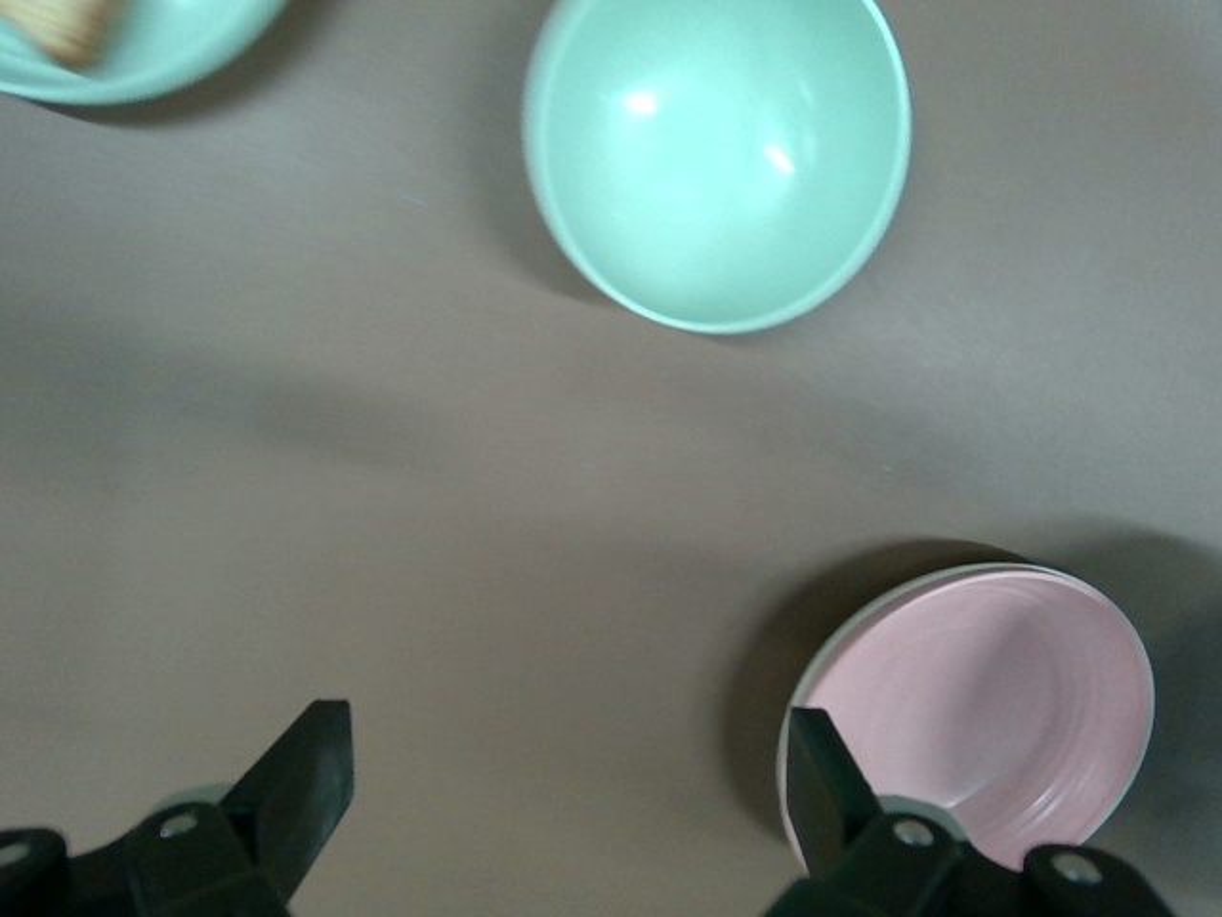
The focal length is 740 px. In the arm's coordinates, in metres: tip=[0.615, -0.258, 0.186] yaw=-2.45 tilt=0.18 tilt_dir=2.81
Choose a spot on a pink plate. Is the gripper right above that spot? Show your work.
Pink plate: pixel (974, 717)
Going straight down, the gripper lands at: (556, 505)
Offset right in the picture ~ 0.212 m
Offset up in the picture ~ -0.122 m
Picture right, in the arm's axes = (cos(yaw), sin(yaw)) = (cos(-2.45), sin(-2.45)) = (-0.770, -0.638)
Picture up, in the arm's axes = (-sin(yaw), cos(yaw)) = (0.638, -0.770)
Move = offset right * picture right + offset up * picture up = 0.212 * (-0.770, -0.638) + (-0.122) * (0.638, -0.770) = (-0.241, -0.041) m
New position = tip + move = (0.615, -0.258) + (-0.241, -0.041) = (0.374, -0.299) m
Distance to move = sqrt((-0.241)**2 + (-0.041)**2) = 0.244 m
Lined up (within 0.02 m)? 0.244 >= 0.02, so no
